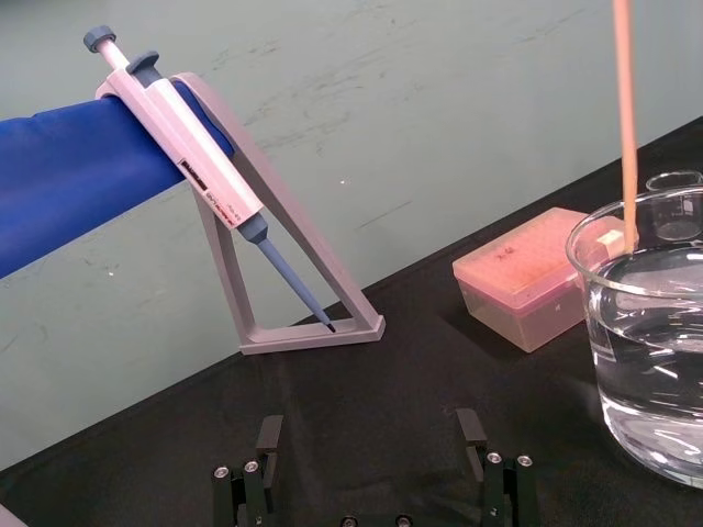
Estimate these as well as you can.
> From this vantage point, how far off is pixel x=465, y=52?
Around 0.687 meters.
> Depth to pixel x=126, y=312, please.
That's 0.673 meters.
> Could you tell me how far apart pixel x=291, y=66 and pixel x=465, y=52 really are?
I get 0.280 meters.
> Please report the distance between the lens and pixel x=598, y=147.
It's 0.841 meters away.
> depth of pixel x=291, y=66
0.614 meters or so.
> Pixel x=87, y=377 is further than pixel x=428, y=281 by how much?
About 0.261 meters further away.
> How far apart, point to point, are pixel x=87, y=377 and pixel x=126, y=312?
~0.135 meters
